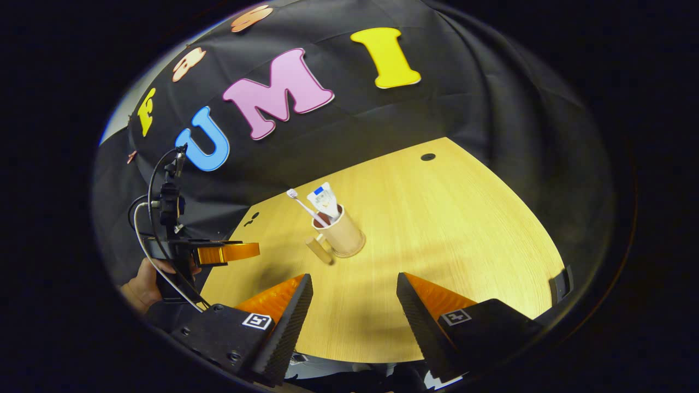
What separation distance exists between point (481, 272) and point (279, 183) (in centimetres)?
82.9

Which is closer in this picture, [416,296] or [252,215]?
[416,296]

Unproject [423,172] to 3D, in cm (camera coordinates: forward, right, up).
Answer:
(48.1, 21.8, 9.9)

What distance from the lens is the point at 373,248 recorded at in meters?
0.34

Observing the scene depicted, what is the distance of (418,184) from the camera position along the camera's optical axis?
17.62 inches

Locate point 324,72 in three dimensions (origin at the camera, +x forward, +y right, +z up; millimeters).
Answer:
(440, -87, 503)

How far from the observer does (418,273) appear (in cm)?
24.7

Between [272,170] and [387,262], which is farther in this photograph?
[272,170]

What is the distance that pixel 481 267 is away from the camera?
192 mm

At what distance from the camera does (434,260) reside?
252 mm

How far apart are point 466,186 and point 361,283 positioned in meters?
0.33

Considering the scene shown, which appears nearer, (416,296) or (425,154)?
(416,296)

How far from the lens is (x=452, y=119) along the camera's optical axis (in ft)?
1.78

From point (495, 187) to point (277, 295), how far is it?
0.44 meters

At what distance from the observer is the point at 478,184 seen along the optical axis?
1.080 feet

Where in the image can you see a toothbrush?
(306, 207)

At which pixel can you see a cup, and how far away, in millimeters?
(344, 234), 332 millimeters

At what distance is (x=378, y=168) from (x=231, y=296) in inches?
29.13

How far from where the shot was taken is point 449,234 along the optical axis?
27.6 cm
